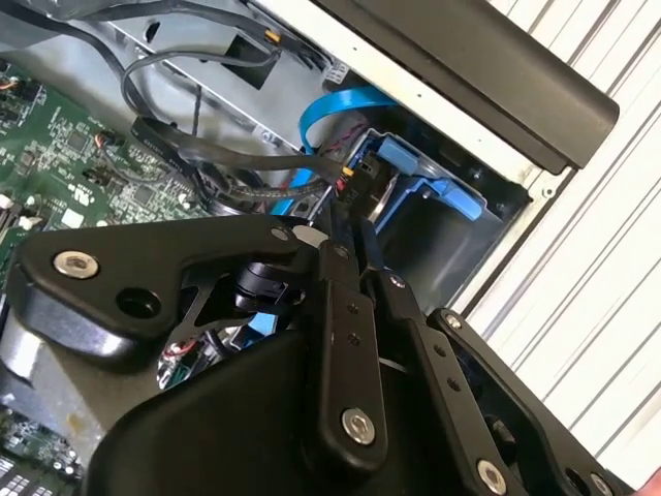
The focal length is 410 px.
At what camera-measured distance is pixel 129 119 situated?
0.304m

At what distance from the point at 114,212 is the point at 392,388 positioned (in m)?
0.285

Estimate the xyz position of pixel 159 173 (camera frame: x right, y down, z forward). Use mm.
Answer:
(-125, -54, 301)

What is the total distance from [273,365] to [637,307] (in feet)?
1.199

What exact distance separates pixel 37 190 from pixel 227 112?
0.154 meters

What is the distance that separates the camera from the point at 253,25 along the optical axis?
19.6cm

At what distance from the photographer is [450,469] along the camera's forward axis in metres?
0.067

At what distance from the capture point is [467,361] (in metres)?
0.109

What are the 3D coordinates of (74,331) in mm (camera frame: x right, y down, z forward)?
(-41, 14, 66)

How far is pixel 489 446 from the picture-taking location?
7.3 cm

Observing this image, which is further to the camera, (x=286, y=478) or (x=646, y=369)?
(x=646, y=369)

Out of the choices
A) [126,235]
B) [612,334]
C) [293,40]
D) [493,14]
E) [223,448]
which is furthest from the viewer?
[612,334]

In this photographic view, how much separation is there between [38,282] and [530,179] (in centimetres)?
15.6

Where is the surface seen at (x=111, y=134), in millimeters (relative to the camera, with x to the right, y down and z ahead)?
(-156, -80, 291)

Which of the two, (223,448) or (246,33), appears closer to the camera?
(223,448)

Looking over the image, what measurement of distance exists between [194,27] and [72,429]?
0.666 ft

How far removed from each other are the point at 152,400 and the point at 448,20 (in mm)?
150

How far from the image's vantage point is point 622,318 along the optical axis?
333 millimetres

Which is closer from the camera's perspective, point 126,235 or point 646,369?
point 126,235

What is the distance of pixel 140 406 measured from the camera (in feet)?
0.200

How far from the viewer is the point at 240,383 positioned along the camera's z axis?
0.236ft

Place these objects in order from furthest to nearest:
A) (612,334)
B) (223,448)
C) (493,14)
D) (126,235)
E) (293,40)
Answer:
(612,334) → (293,40) → (493,14) → (126,235) → (223,448)

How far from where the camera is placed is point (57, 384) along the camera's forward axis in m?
0.066
